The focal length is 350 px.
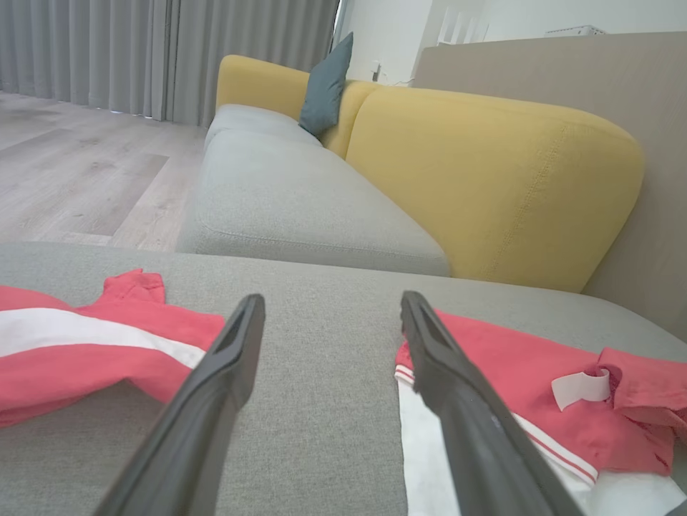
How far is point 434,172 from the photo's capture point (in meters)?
0.955

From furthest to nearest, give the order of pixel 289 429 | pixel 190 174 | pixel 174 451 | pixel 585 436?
pixel 190 174, pixel 585 436, pixel 289 429, pixel 174 451

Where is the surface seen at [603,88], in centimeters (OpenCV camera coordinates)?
(64.2, -41.8, 87.5)

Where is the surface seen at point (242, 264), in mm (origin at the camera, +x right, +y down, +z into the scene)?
(-127, 8, 437)

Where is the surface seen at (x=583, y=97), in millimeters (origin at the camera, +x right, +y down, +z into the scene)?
(626, -419, 928)

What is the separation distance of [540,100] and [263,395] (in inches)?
46.27

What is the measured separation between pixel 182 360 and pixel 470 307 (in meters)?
0.363

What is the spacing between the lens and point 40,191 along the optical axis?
50.97 inches

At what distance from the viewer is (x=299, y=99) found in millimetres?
2651

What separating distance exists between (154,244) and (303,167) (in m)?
0.576

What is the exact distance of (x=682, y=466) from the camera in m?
0.294

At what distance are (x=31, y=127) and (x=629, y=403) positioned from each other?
9.596 ft

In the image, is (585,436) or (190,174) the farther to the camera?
(190,174)

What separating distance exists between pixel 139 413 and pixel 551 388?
0.321m

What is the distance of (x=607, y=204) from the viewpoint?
0.715 meters

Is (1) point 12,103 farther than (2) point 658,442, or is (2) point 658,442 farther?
(1) point 12,103

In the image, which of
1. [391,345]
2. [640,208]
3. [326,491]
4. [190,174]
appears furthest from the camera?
[190,174]

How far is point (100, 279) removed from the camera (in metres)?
0.339

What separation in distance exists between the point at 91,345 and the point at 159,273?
0.187 metres

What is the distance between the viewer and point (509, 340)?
364 millimetres

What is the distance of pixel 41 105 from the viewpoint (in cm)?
260.9

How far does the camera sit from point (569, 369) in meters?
0.340

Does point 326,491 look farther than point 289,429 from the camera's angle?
No
